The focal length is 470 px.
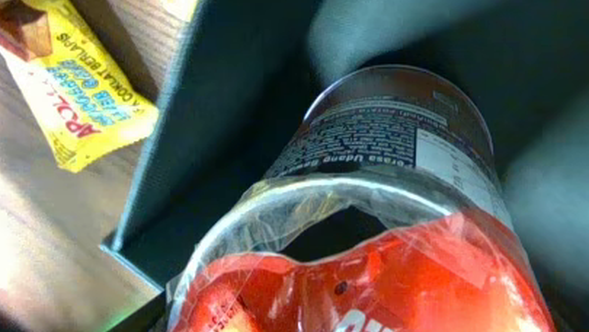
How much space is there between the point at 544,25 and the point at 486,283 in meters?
0.099

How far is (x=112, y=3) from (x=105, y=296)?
0.191 m

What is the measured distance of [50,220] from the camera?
12.14 inches

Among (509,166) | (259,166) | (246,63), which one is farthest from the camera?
(259,166)

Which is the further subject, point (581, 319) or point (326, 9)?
point (326, 9)

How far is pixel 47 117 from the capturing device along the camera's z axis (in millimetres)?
213

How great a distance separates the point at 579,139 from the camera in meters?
0.142

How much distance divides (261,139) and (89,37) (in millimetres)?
89

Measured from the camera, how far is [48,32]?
0.208 m

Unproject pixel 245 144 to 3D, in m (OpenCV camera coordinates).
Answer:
(-0.019, -0.009, 0.195)

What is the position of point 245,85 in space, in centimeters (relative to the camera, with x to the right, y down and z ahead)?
(-1.5, -2.5, 14.8)

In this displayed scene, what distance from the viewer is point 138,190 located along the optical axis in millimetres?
129

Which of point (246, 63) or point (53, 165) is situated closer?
point (246, 63)

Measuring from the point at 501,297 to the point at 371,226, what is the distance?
2.3 centimetres

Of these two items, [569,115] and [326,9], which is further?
[326,9]

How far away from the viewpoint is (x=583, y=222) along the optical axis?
6.03 inches

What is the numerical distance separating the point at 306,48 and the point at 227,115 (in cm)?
4.3

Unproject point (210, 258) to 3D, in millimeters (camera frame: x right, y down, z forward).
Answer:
(-13, 15, 80)

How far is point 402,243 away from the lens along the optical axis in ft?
0.247

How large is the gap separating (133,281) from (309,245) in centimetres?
24.4

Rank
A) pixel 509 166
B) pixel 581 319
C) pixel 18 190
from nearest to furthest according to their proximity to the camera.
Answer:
1. pixel 581 319
2. pixel 509 166
3. pixel 18 190

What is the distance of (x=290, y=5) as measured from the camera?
136 mm

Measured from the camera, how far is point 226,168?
0.188 meters
